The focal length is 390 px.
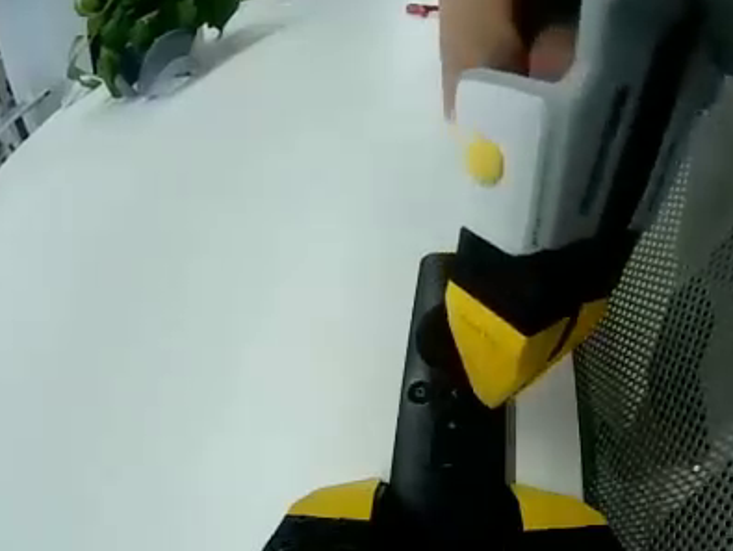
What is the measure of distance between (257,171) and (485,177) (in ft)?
0.785

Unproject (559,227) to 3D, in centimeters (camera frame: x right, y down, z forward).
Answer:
(3.5, -0.9, 6.5)

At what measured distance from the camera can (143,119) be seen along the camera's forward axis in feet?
1.411

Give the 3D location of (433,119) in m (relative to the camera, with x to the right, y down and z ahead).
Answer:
(0.048, -0.123, 0.289)

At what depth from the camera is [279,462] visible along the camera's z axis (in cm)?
13.8

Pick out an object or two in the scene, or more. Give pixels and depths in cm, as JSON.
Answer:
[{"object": "remote", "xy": [444, 444], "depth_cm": 11.9}]

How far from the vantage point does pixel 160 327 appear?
19.3 cm

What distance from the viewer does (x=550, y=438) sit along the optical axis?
0.122 m

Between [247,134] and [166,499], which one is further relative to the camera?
[247,134]

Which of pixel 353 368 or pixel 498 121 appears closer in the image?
pixel 498 121

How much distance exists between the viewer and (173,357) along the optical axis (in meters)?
0.179

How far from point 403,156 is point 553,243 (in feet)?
0.668

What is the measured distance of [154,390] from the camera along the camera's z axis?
168 mm

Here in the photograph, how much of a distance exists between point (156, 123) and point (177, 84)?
0.499 ft

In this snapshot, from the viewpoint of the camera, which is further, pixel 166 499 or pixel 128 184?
pixel 128 184

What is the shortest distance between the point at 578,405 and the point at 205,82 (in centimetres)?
56.8

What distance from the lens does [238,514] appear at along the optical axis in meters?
0.125

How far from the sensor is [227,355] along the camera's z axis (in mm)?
174
